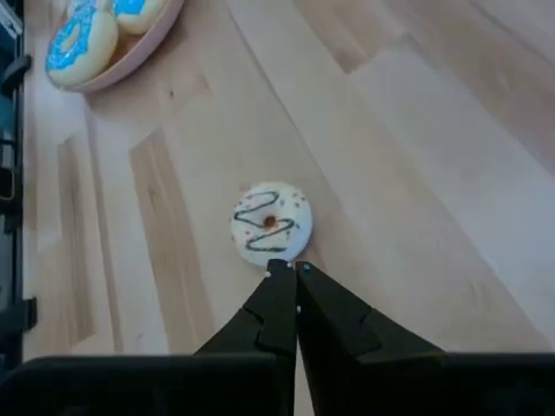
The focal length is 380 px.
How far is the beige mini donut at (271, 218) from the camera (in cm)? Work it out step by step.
Actual size ≈ 4.7 cm
Edges: (231, 233), (310, 212)
Size in the image = √((310 − 231)² + (233 − 212)²) = 82 px
Distance = focal length × actual size ÷ size in the image = 380 × 4.7 ÷ 82 = 21.8 cm
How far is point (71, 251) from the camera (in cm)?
31.3
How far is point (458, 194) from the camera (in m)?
0.181
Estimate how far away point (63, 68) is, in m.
0.342
